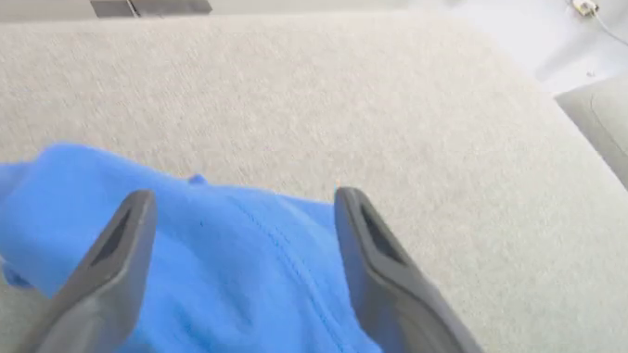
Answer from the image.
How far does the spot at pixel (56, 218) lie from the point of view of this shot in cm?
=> 16.5cm.
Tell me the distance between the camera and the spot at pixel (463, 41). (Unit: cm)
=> 58.2cm.
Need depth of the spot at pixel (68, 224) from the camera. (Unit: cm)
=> 16.7cm.
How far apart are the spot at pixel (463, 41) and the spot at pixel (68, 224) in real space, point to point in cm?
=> 53.2cm.
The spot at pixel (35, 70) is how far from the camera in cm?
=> 24.4cm.
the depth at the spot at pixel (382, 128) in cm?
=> 38.9cm.
